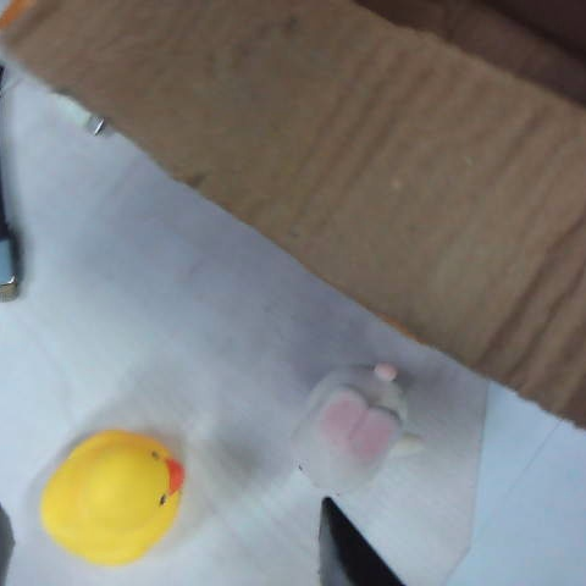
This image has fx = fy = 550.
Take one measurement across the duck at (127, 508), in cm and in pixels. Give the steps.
True size: about 4.5 cm
Opposite edges: (68, 457), (160, 537)
Size in pixels = sqrt((160 - 68)^2 + (537 - 457)^2) = 122 px
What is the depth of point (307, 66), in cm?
13.2
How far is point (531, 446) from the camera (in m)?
0.217
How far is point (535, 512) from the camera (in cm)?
20.9
